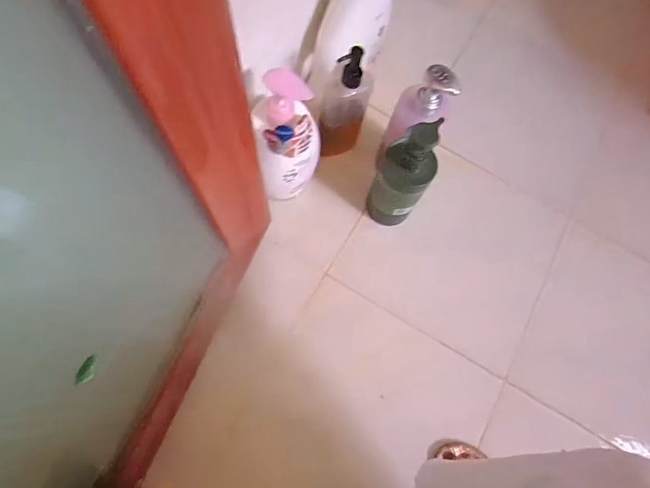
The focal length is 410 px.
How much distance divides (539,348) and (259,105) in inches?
32.20

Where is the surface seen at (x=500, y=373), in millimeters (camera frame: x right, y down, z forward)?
(254, 188, 590)

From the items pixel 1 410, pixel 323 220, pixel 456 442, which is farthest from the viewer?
pixel 323 220

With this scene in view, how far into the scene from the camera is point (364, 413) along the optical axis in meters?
0.57

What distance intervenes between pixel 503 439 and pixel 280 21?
25.25 inches

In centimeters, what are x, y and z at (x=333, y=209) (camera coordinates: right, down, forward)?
(1.5, -5.8, 68.8)

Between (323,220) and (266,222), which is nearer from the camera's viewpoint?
(266,222)

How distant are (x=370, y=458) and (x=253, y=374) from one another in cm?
19.6

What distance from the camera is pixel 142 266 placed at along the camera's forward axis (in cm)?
57.8

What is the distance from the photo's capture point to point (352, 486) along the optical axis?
1.795 ft

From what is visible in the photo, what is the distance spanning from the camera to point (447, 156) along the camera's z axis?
0.68 metres

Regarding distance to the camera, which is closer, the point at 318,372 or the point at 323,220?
the point at 318,372

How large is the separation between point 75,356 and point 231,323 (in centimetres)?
19.4

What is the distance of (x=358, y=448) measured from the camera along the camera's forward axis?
561mm

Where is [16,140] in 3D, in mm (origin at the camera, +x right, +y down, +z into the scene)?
(-364, -122, 500)

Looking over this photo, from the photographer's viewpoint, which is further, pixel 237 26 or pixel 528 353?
pixel 528 353

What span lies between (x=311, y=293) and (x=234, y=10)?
1.305 ft

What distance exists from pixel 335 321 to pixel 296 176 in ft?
0.70

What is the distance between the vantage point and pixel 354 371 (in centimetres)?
58.5

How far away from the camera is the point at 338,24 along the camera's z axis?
0.56 m

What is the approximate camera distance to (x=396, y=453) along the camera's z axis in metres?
0.55

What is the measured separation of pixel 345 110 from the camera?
59.5 cm

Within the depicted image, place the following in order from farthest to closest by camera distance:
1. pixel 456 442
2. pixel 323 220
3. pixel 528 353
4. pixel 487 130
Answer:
pixel 487 130, pixel 528 353, pixel 323 220, pixel 456 442
